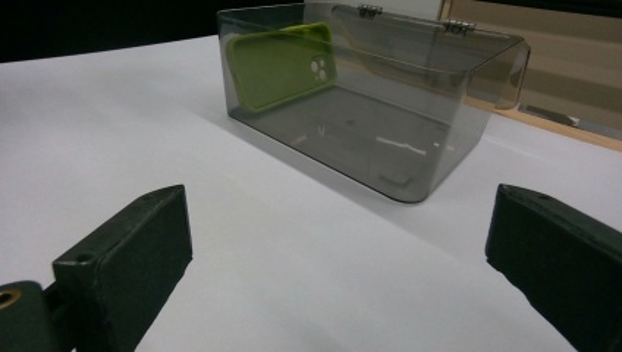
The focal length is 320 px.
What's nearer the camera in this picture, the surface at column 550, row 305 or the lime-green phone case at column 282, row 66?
the surface at column 550, row 305

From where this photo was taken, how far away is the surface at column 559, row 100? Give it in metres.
1.194 m

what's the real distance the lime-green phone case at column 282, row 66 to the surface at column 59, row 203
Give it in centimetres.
18.5 cm

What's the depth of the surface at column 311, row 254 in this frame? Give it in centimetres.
19.1 cm

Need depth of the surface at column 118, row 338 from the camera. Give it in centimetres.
6.1 cm

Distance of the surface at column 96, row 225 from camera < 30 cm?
yes

